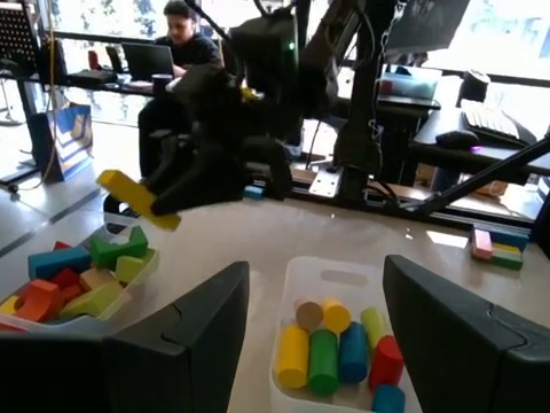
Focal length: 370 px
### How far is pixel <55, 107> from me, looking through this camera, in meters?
The camera is 2.62 meters from pixel <55, 107>.

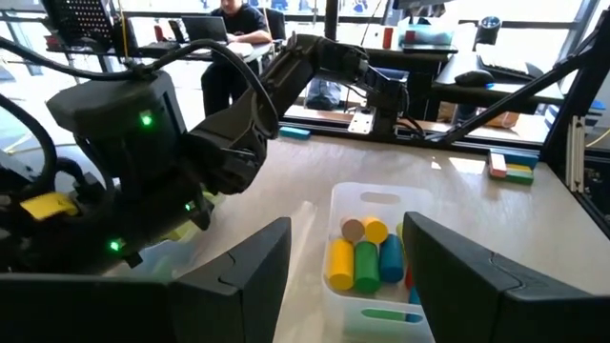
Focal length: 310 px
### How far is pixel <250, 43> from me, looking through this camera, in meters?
The camera is 2.25 meters from pixel <250, 43>.

